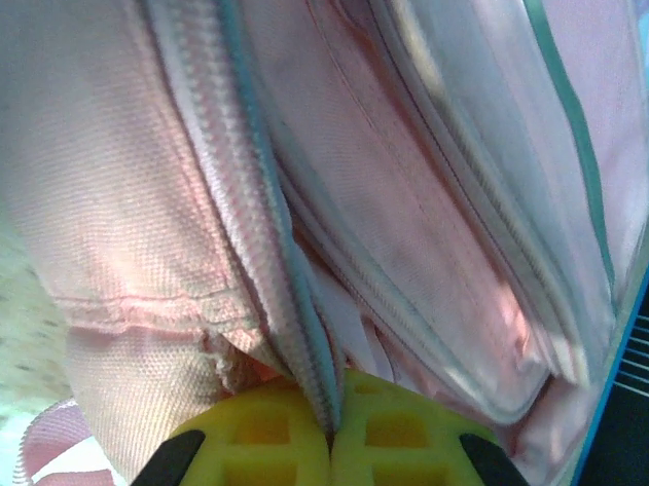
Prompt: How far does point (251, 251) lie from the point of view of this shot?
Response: approximately 7cm

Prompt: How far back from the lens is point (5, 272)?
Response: approximately 12cm

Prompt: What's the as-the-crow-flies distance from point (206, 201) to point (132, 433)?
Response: approximately 5cm

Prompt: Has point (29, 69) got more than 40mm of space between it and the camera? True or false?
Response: true

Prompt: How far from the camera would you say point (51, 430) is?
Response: approximately 12cm

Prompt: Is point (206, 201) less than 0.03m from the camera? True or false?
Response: false

